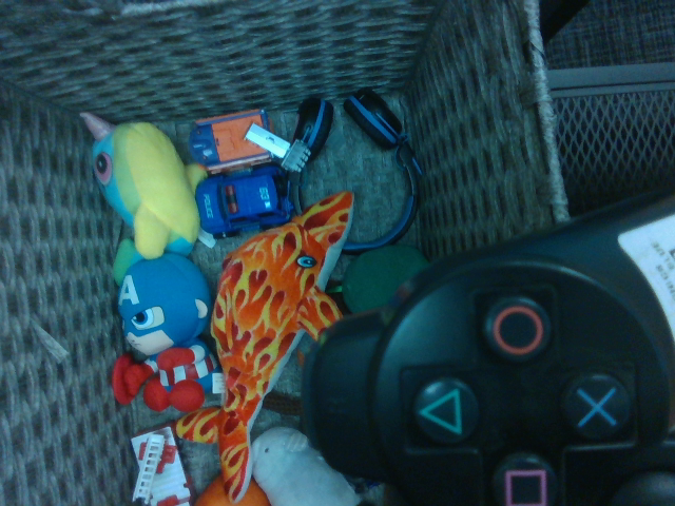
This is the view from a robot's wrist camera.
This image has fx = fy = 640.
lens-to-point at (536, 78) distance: 348 millimetres
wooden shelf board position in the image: Wooden shelf board not found
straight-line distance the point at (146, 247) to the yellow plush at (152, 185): 61 millimetres
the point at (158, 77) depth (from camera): 544 millimetres
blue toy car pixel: (240, 199)
